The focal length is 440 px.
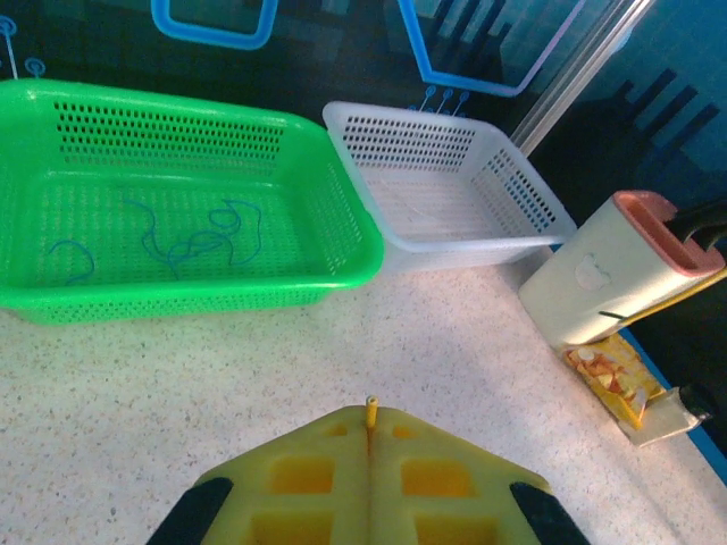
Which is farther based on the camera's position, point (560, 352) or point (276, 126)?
point (560, 352)

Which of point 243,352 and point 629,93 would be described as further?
point 629,93

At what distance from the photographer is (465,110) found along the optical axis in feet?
2.525

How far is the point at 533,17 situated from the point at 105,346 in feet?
2.361

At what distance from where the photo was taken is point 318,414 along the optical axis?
1.438 feet

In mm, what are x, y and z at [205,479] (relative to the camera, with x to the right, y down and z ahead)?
(-23, 30, 64)

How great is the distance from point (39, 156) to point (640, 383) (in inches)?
29.77

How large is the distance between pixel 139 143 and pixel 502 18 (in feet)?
1.752

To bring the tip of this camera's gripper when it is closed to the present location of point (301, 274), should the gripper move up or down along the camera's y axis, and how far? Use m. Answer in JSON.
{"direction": "up", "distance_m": 0.031}

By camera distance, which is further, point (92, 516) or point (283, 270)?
point (283, 270)

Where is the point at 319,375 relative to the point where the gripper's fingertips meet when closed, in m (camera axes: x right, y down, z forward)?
(-0.047, 0.075, 0.373)

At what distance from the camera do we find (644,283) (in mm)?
510

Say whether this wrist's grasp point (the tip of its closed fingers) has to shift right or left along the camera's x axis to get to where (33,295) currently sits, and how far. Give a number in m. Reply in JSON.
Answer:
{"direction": "left", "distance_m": 0.234}

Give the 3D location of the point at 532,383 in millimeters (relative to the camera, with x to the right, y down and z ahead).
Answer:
(220, 145, 574)

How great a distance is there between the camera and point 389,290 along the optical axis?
578mm

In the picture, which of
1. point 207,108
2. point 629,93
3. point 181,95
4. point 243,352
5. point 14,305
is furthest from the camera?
point 629,93

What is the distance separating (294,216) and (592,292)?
39.8 centimetres

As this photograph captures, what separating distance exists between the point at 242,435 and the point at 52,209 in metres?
0.309

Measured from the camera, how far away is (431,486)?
72 millimetres

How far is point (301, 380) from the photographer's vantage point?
0.454 meters

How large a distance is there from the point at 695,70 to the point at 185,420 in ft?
2.632

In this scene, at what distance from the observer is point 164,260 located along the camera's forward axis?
0.471 m

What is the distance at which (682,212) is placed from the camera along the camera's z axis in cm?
53.2

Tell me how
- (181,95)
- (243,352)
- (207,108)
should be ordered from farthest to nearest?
(181,95), (207,108), (243,352)

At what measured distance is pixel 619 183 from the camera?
741 millimetres

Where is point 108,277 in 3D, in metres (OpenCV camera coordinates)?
(-0.253, 0.006, 0.435)

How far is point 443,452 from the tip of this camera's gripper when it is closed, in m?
0.025
